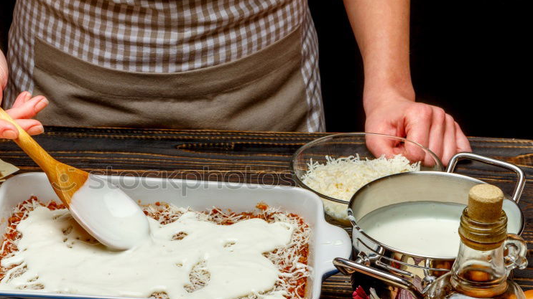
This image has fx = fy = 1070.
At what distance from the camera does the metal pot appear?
95.4cm
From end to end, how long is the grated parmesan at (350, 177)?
11.5cm
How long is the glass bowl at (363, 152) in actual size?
14.2cm
